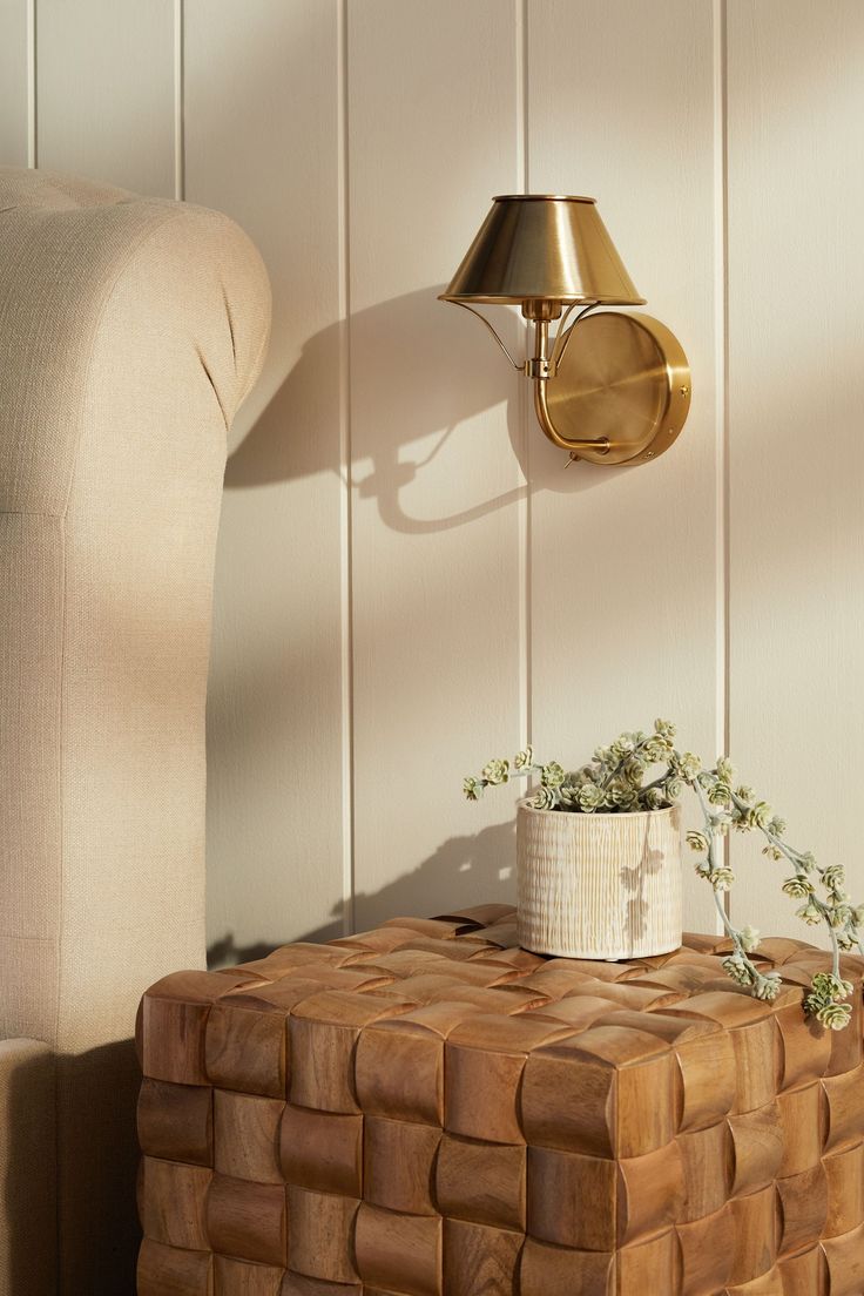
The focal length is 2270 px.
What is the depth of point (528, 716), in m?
1.967
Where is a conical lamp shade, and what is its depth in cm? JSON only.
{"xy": [542, 256], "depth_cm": 179.4}
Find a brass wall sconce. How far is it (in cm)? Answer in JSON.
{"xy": [608, 346], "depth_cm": 189.6}
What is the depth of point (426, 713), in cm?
201.9
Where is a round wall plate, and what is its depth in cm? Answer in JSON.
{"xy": [621, 386], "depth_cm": 189.1}
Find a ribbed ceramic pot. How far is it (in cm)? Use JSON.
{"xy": [599, 883], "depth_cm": 170.5}
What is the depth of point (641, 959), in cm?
171.4
